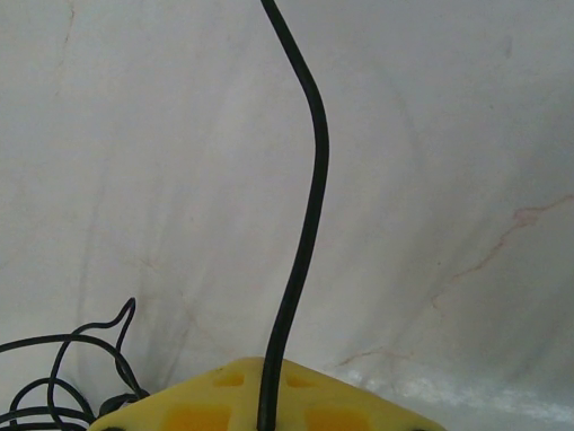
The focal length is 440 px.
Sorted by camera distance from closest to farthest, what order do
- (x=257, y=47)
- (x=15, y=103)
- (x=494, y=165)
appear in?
(x=494, y=165), (x=257, y=47), (x=15, y=103)

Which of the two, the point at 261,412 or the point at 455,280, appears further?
the point at 455,280

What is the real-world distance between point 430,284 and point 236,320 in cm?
6.2

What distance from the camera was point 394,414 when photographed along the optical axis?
0.227ft

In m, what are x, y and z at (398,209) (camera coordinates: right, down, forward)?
(0.027, -0.001, 0.109)

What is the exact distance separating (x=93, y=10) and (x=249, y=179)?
0.09 metres

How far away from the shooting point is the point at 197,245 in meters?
0.14

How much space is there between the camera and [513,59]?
93 millimetres

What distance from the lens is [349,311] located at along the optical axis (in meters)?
0.12

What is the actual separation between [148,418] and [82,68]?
5.40 inches

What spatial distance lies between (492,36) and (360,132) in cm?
3.4

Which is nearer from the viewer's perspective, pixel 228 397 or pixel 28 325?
pixel 228 397

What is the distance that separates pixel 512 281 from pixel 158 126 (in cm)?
11.1

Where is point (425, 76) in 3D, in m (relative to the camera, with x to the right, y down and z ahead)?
(0.031, -0.031, 0.101)

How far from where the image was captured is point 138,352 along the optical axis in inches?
6.60

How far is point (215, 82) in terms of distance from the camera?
0.13m

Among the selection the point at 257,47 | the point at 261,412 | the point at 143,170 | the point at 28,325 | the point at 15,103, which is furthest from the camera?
the point at 28,325

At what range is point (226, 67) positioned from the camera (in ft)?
0.42

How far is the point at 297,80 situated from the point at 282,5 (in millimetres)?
20

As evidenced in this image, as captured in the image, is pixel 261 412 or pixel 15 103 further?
pixel 15 103

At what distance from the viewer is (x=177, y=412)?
0.07 m

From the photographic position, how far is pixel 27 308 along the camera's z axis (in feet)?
0.68

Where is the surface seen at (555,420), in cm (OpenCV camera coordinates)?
(5.8, 4.5, 9.9)
